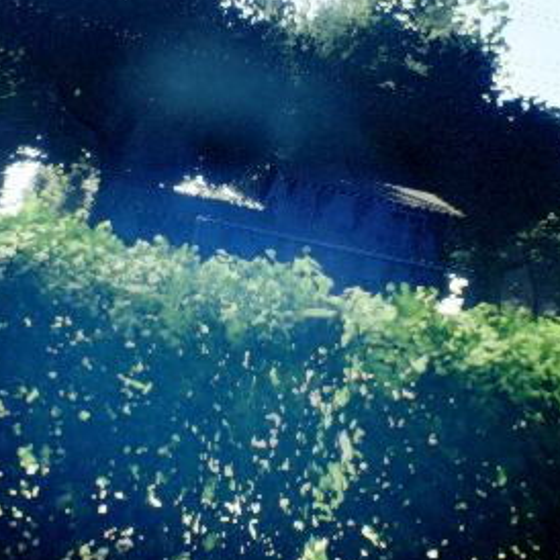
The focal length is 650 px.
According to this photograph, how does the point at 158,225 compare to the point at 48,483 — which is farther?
the point at 158,225

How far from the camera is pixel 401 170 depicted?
60356 millimetres

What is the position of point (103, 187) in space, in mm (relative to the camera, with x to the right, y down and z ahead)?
(-16571, -8764, 59715)

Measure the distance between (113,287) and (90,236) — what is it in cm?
29

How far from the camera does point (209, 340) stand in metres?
3.07

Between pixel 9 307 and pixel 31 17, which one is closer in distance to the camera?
pixel 9 307

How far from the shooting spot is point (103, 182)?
5971cm

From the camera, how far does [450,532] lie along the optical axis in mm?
3319

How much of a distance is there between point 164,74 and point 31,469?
5540 centimetres

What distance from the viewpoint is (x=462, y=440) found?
11.5 feet

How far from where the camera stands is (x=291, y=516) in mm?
3526

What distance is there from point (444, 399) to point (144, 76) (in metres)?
54.7

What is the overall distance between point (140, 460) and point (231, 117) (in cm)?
4799

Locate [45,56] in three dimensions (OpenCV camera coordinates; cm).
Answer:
(-1850, -1758, 4845)

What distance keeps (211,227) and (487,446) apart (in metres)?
36.0

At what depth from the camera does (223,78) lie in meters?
49.7

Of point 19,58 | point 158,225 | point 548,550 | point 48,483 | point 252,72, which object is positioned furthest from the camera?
point 19,58

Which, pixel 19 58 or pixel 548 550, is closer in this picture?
pixel 548 550

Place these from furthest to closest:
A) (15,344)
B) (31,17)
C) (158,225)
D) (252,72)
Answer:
(31,17) > (252,72) > (158,225) > (15,344)

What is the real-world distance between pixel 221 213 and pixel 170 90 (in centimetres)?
1577

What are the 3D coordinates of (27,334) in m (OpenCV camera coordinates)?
(-1.16, 0.24, 3.03)

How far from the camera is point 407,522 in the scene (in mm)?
3296

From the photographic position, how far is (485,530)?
331 cm
